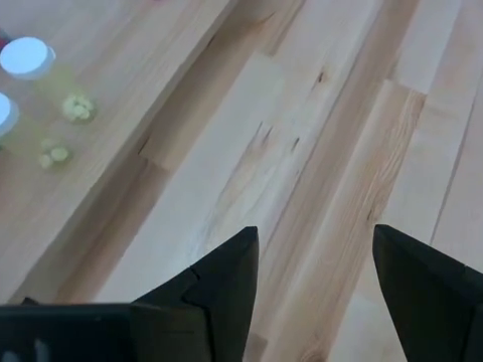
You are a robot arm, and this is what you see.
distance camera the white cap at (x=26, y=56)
19.0cm.
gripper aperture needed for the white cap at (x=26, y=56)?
2.8cm.
